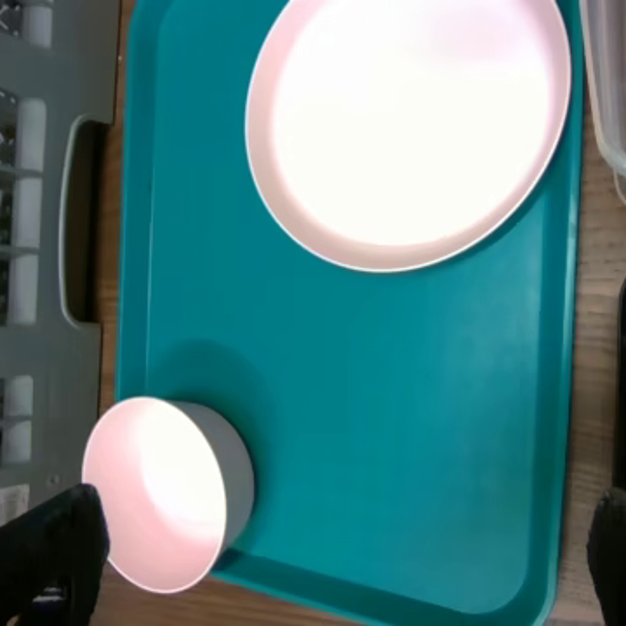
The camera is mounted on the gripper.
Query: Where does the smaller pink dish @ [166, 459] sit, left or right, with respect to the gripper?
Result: Should be left.
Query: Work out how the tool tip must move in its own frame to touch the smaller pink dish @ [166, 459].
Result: Go 12.4 centimetres to the left, 18.4 centimetres down and 23.8 centimetres forward.
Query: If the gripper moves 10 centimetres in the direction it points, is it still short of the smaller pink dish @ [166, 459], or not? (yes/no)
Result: Yes.
